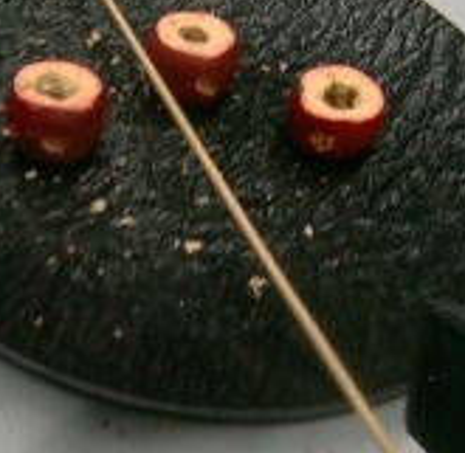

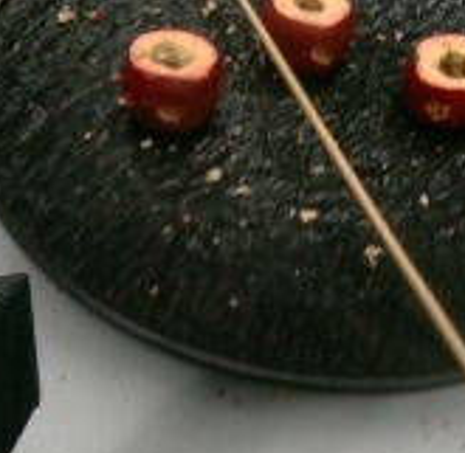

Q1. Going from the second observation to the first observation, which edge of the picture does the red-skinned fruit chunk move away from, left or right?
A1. Right

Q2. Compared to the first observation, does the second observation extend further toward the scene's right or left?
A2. Left

